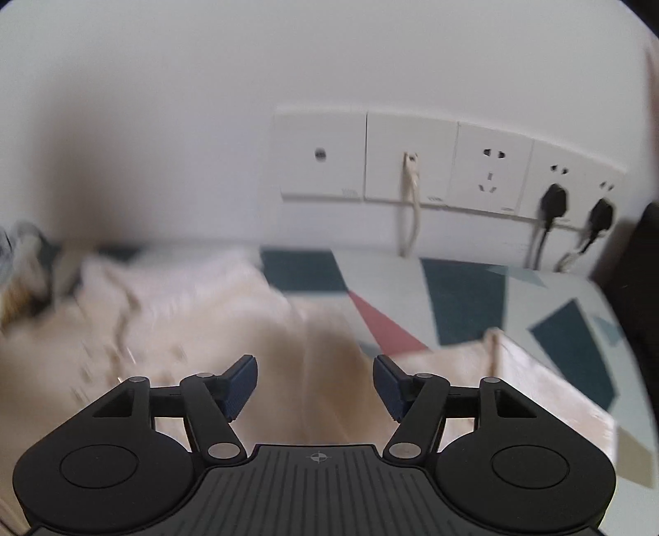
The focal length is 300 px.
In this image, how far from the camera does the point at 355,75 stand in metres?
0.221

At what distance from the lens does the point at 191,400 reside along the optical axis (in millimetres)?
77

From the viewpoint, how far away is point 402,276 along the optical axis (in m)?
0.306

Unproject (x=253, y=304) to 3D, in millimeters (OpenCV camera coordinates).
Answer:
(-48, 13, 254)

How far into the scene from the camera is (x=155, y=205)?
35.3cm

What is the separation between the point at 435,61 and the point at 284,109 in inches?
5.73

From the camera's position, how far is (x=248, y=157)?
291 mm

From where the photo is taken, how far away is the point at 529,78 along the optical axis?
179mm

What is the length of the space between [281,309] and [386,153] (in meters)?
0.172

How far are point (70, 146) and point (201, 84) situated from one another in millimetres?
247

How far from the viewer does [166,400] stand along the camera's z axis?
0.261ft

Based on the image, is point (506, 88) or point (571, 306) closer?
point (506, 88)

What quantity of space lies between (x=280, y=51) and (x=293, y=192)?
5.71 inches

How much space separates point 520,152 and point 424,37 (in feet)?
0.467

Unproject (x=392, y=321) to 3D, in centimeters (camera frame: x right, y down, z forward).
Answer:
(7.0, 2.8, 26.4)

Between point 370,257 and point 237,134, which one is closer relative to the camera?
point 237,134

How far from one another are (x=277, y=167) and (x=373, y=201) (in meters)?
0.102

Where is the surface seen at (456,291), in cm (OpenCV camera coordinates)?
(14.4, 0.2, 28.5)

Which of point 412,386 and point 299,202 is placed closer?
point 412,386

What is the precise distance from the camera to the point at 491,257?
12.36 inches

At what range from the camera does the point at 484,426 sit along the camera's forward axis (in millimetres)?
60

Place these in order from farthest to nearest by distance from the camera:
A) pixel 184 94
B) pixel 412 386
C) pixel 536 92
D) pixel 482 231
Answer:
1. pixel 482 231
2. pixel 184 94
3. pixel 536 92
4. pixel 412 386

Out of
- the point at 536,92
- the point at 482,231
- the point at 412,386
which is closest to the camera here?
the point at 412,386
